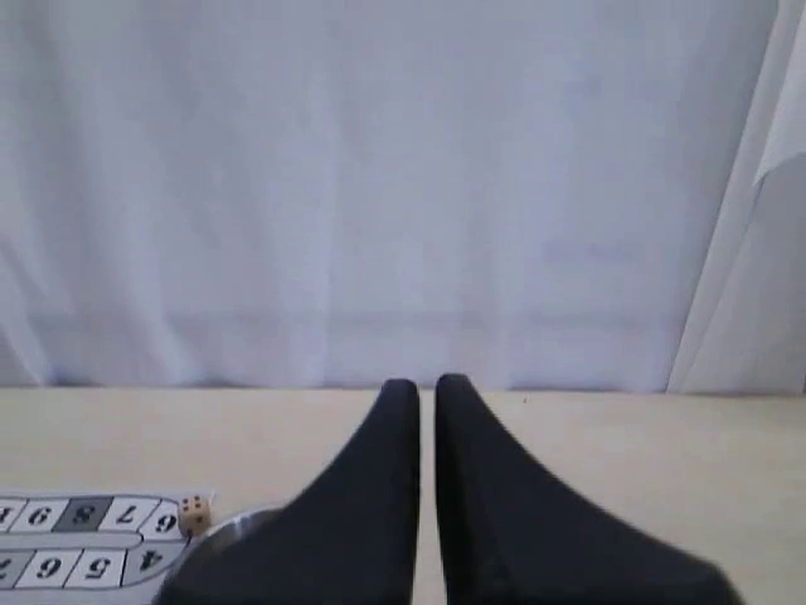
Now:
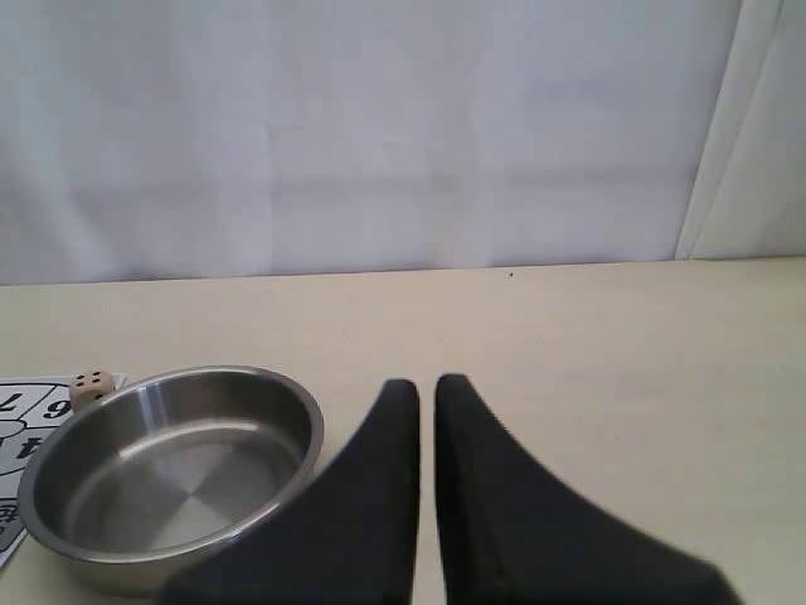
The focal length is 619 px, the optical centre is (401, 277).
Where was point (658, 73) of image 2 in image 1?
[652, 248]
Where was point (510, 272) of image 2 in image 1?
[525, 398]
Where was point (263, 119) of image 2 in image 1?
[326, 271]
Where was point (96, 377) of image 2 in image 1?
[197, 502]
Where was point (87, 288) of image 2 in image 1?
[174, 395]
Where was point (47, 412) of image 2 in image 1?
[157, 526]
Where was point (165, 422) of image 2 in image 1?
hidden
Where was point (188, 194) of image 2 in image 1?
[261, 325]
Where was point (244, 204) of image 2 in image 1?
[306, 333]
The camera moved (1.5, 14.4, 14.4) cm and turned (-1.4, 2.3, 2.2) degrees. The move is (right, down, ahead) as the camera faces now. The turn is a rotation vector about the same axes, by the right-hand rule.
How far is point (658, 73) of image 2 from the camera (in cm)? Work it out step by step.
Same point in image 1: (652, 248)
Lens distortion: small
With the camera's turn undone = (652, 248) rotated by (1.4, -2.3, -2.2) degrees = (622, 224)
Parallax in y = 224 - 73 = 151 px
Pixels from centre = 224 - 277 = -53 px
Depth = (focal length · move down - pixels from centre · move ahead) / parallax = (619 · 14.4 - (-53) · 14.4) / 151 = (8913.6 - (-763.2)) / 151 = 9676.8 / 151 = 64.1 cm
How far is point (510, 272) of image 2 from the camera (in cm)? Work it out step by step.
Same point in image 1: (525, 398)
Lens distortion: small
With the camera's turn undone = (525, 398) rotated by (1.4, -2.3, -2.2) degrees = (503, 377)
Parallax in y = 377 - 272 = 105 px
Pixels from centre = 377 - 277 = 100 px
Depth = (focal length · move down - pixels from centre · move ahead) / parallax = (619 · 14.4 - 100 · 14.4) / 105 = (8913.6 - 1440) / 105 = 7473.6 / 105 = 71.2 cm
